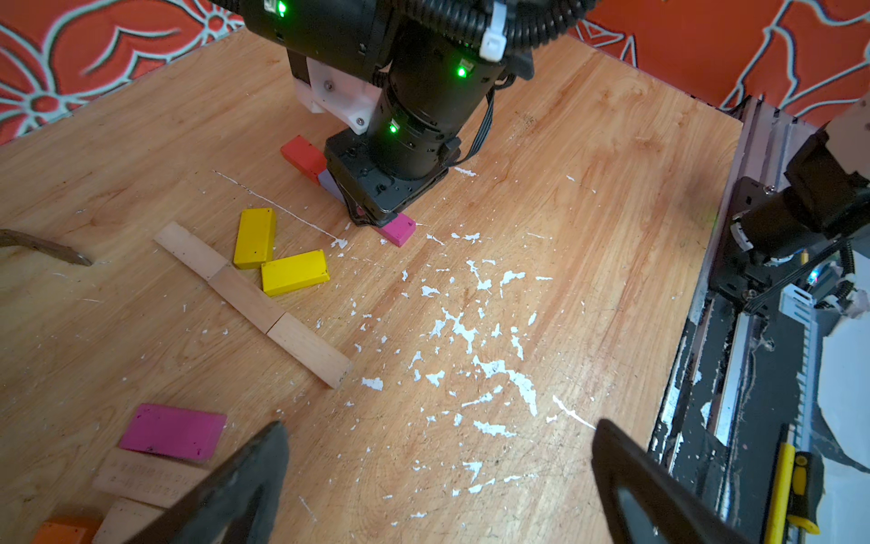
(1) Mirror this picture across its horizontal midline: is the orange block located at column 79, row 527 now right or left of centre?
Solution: Left
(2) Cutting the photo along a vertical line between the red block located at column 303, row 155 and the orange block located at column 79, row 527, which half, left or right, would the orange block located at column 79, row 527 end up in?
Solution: Left
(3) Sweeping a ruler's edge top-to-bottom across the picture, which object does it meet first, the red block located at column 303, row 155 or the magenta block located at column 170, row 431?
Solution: The red block
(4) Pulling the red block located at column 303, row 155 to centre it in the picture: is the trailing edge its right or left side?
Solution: Left
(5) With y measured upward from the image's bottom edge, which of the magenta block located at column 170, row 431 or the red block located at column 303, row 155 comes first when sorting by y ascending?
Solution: The magenta block
